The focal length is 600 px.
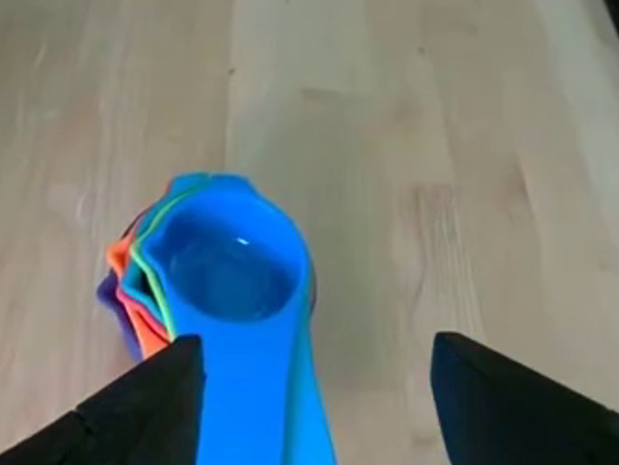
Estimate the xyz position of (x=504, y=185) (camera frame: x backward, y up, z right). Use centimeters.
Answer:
(-38.1, 2.9, 11.8)

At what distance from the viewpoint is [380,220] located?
1.131ft

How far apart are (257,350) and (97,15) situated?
0.887 feet

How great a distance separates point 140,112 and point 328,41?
0.141m

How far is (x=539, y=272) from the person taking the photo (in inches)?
13.87

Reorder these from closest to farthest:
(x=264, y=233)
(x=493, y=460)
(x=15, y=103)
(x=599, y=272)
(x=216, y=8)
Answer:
(x=493, y=460)
(x=264, y=233)
(x=15, y=103)
(x=599, y=272)
(x=216, y=8)

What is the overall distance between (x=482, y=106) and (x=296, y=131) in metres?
0.133

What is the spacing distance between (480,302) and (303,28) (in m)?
0.216

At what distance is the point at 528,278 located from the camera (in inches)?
13.73

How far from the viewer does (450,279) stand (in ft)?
1.101

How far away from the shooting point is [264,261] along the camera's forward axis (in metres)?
0.247

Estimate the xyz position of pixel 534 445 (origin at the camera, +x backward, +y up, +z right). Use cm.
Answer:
(-7.5, -2.6, 2.7)

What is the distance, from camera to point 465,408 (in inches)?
3.63

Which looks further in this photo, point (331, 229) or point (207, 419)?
point (331, 229)

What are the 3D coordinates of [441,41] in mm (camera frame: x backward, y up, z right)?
(-438, 134, 92)

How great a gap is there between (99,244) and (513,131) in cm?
27.2

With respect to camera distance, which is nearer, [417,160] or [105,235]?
[105,235]

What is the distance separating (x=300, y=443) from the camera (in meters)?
0.203

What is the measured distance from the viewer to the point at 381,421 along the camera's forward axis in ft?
0.935

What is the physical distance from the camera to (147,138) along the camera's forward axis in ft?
1.105

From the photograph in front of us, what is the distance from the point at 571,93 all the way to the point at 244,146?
0.796ft

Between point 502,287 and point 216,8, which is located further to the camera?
point 216,8

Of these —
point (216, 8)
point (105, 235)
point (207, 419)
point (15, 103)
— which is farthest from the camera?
point (216, 8)
